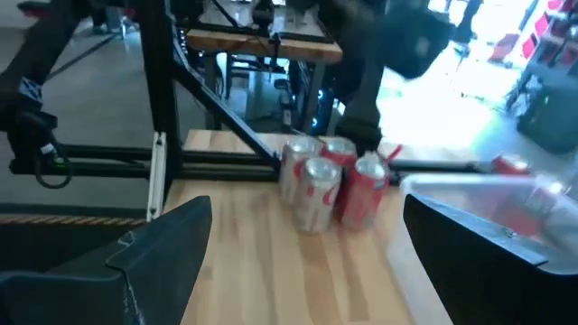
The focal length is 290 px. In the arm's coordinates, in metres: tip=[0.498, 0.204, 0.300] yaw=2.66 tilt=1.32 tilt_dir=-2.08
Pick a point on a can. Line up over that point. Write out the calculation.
Can: at (320, 181)
Going straight down, the gripper lands: below the picture
Gap right in the picture: about 0.058 m
Gap up in the picture: about 0.269 m
Picture right, in the arm's axes = (cos(yaw), sin(yaw)) = (cos(2.66), sin(2.66)) = (-0.886, 0.463)
Picture up, in the arm's axes = (-sin(yaw), cos(yaw)) = (-0.463, -0.886)
Move = gap right * picture right + gap up * picture up = 0.058 * (-0.886, 0.463) + 0.269 * (-0.463, -0.886) = (-0.176, -0.211) m
Target = tip + move = (0.498, 0.204) + (-0.176, -0.211) = (0.322, -0.007) m
Length of the move = sqrt((-0.176)^2 + (-0.211)^2) = 0.275 m
Lined up already (within 0.02 m)? 0.275 >= 0.02, so no
